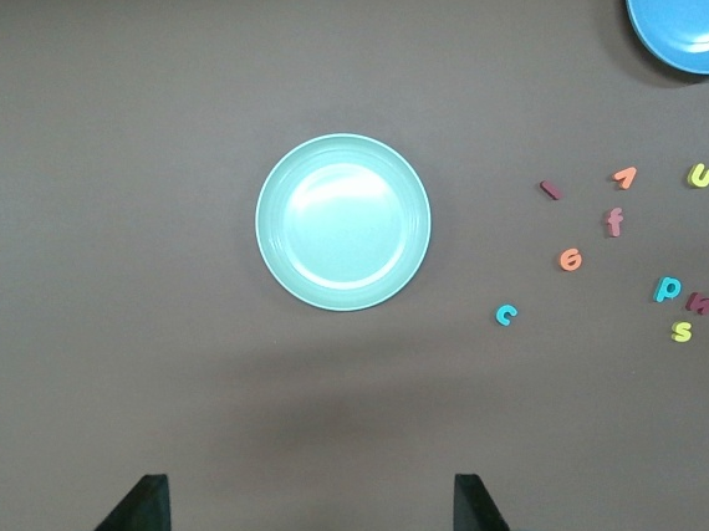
[request] the blue plate at (x=343, y=213), width
A) 5 in
B) 8 in
C) 12 in
D) 3 in
[reply] B)
[request] From the camera, how far is the blue plate at (x=343, y=213)?
A) 46 in
B) 22 in
[reply] B)
